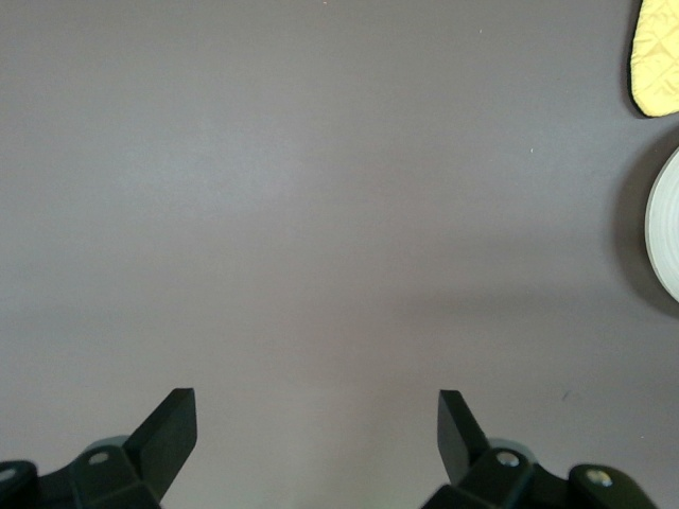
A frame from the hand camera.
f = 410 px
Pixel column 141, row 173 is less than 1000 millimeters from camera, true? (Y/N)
Y.

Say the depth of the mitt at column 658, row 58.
Close to 545 millimeters.

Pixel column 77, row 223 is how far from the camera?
That's 626 millimeters.

